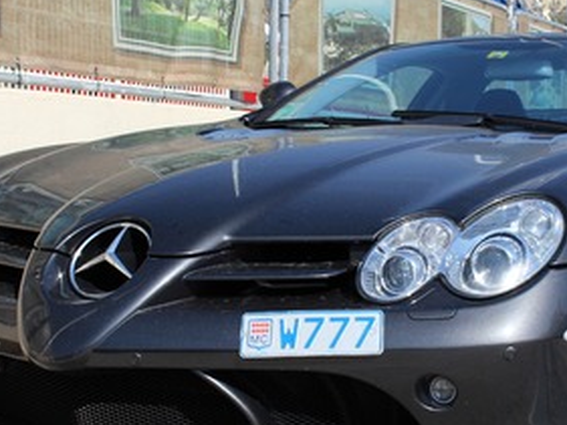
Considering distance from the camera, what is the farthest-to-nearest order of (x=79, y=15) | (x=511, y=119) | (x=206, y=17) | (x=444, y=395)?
(x=206, y=17) → (x=79, y=15) → (x=511, y=119) → (x=444, y=395)

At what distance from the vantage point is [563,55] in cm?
476

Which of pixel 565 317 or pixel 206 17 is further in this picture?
pixel 206 17

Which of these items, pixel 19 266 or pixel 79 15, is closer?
pixel 19 266

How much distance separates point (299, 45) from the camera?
811cm

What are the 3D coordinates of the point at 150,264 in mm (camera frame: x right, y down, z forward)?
(-301, 119, 3231)

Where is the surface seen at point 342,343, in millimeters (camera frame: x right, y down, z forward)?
(124, 278, 2996)

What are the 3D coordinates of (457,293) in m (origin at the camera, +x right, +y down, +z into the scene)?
(0.37, 0.17, 3.02)

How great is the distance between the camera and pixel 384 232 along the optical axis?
10.3 feet

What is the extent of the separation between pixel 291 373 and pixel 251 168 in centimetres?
72

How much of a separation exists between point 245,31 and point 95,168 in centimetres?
388

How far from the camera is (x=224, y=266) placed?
10.5 ft

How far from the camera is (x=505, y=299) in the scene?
9.82ft

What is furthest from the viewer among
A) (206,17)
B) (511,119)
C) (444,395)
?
(206,17)

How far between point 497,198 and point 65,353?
1027 millimetres

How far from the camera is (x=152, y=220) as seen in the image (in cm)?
335

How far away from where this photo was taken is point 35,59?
19.3 ft

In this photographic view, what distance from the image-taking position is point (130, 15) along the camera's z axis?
6544mm

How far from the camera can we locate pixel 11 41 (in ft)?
18.8

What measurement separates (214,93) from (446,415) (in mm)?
4708

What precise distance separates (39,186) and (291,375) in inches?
42.0

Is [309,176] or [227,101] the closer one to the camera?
[309,176]

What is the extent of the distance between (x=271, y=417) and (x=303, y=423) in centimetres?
7
